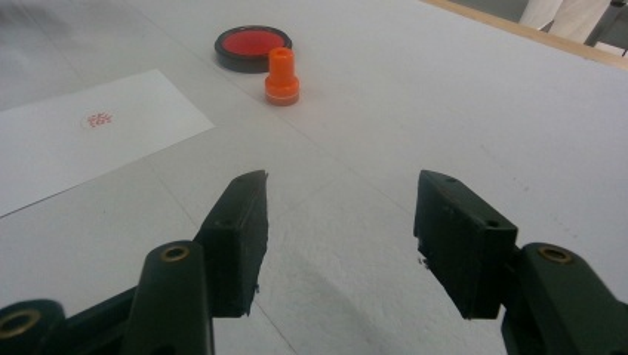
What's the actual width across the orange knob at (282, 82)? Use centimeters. Maybe 2.1 centimeters.
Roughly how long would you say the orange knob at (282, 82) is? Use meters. 0.040 meters, roughly.
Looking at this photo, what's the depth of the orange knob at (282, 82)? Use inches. 9.2 inches.
